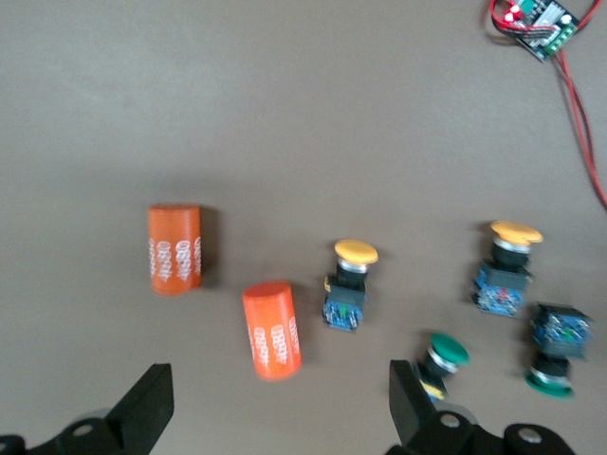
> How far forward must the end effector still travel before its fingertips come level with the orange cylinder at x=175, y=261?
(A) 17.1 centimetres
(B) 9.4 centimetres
(A)
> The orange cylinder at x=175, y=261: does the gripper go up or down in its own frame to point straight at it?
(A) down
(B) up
(B)
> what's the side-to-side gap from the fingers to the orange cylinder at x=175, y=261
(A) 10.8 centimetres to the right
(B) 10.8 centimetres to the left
(B)
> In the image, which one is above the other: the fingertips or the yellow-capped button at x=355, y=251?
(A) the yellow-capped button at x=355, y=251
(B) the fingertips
(A)
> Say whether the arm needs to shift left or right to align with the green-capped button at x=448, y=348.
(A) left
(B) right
(B)
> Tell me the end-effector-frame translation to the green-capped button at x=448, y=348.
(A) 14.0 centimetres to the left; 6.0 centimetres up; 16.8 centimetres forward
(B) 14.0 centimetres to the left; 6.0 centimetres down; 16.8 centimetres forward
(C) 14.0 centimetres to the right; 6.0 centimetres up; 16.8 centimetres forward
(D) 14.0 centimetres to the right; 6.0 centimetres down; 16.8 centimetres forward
(D)
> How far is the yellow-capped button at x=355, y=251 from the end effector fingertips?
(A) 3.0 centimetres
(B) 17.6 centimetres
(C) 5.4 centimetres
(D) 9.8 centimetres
(B)
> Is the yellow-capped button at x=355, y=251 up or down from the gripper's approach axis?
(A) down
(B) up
(B)
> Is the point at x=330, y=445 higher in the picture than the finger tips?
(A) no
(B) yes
(A)
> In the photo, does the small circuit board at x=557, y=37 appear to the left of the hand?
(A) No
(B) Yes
(A)
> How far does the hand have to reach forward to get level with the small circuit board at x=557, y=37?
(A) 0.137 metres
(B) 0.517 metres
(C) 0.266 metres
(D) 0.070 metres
(A)
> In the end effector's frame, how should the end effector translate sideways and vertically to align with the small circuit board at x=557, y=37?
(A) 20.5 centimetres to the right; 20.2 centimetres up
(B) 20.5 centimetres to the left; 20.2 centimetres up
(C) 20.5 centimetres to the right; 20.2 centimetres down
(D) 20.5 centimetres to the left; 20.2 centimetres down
(A)
